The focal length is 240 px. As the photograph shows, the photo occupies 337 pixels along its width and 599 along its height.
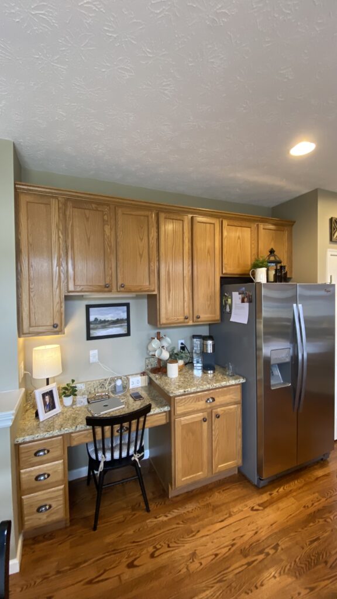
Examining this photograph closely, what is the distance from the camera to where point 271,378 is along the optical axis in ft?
7.02

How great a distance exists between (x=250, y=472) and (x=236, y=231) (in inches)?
90.8

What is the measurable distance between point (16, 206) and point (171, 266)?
129 cm

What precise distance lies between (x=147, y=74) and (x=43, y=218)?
3.83ft

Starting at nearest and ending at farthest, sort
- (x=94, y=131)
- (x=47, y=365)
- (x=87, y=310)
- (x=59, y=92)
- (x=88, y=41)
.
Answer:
(x=88, y=41) < (x=59, y=92) < (x=94, y=131) < (x=47, y=365) < (x=87, y=310)

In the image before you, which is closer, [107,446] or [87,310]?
[107,446]

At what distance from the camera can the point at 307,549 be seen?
1598 millimetres

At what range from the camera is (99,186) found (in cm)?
226

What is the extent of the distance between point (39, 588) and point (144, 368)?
1.55 m

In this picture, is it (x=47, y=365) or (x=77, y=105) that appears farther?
(x=47, y=365)

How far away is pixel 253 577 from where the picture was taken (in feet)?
4.76

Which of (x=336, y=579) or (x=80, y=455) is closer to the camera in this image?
(x=336, y=579)

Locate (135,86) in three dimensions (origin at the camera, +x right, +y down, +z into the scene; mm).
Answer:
(-168, -1085, 1225)

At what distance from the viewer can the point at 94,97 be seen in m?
1.30

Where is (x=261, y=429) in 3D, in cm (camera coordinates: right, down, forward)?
(80, 111, 205)

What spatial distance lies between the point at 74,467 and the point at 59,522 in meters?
0.52

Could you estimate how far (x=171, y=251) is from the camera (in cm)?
224

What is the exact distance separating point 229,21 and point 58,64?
0.76 m

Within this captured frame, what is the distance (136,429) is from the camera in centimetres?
181

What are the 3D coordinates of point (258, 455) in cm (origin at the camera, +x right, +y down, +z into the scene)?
(78, 136, 209)

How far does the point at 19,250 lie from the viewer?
1753 millimetres

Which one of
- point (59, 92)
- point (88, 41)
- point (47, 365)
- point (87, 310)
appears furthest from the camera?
point (87, 310)

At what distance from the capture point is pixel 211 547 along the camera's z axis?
63.7 inches
